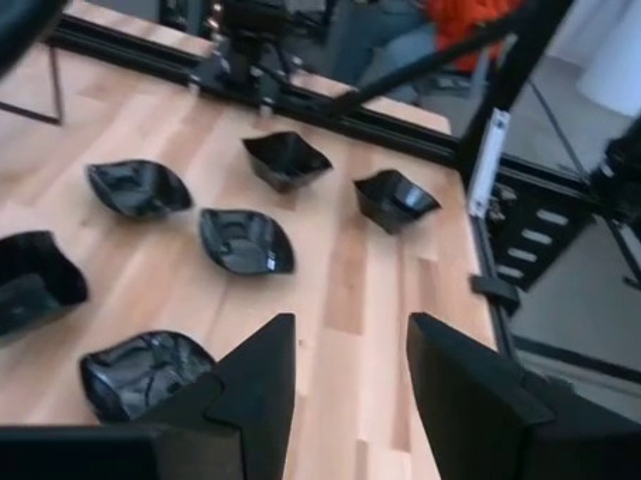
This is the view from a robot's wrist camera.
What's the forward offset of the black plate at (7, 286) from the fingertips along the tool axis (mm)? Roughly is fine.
232 mm.
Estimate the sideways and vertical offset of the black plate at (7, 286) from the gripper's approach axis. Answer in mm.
Left: 253 mm; down: 88 mm.
